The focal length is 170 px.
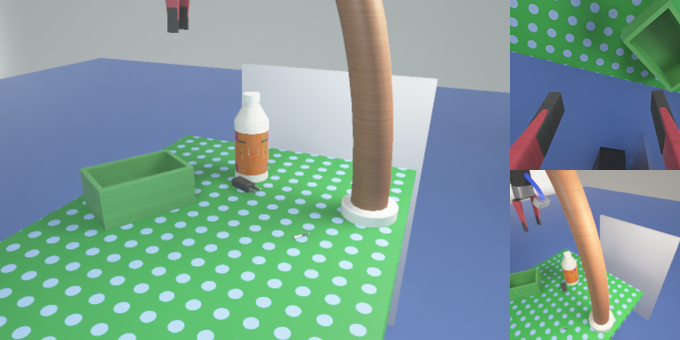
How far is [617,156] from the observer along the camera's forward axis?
1.652 metres

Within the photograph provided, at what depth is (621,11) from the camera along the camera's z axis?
0.340 m

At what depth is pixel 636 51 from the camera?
311mm

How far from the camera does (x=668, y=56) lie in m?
0.376

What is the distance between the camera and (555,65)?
1.260 m

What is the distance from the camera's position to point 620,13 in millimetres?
341

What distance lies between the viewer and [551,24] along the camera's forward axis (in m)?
0.371

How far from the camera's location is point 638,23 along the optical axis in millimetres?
298

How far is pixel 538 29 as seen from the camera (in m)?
0.381
